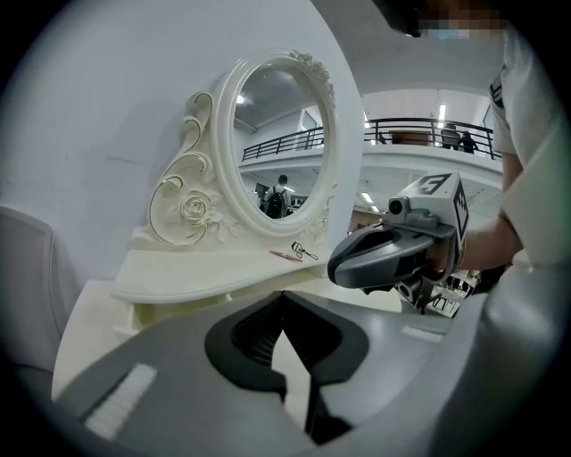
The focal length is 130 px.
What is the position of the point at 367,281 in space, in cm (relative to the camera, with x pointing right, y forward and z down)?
(6.9, 9.7, 4.6)

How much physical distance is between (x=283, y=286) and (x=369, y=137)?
153.24 inches

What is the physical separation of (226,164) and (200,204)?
96 mm

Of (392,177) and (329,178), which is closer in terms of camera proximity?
(329,178)

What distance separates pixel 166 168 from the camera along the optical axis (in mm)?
184

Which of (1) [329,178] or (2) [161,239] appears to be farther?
(1) [329,178]

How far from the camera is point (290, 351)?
0.594ft

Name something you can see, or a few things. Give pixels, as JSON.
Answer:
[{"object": "mirror", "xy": [273, 144]}]

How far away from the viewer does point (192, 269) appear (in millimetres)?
201

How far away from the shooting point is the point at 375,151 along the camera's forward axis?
240.9cm

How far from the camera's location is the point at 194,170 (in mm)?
216

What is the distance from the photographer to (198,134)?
0.198 meters

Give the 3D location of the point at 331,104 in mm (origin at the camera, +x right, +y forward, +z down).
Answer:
(207, 453, -535)

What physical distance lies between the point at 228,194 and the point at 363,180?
14.790 ft

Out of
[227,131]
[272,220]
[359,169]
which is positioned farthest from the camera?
[359,169]

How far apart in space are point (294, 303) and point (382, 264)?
0.249 feet

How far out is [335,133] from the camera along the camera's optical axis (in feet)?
1.701

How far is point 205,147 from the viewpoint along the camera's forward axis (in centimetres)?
21.8
